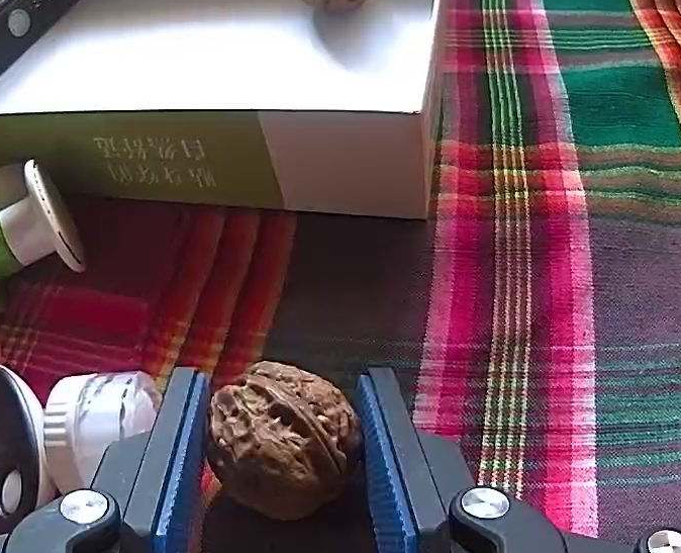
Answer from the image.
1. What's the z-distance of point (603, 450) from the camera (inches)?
Around 4.6 in
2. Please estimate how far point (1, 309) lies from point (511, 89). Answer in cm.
Around 16.8 cm
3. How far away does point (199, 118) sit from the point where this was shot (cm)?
Around 14.4 cm
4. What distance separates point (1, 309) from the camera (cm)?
Around 15.8 cm
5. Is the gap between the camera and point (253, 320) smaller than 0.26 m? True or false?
True
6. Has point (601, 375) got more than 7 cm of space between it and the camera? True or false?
True
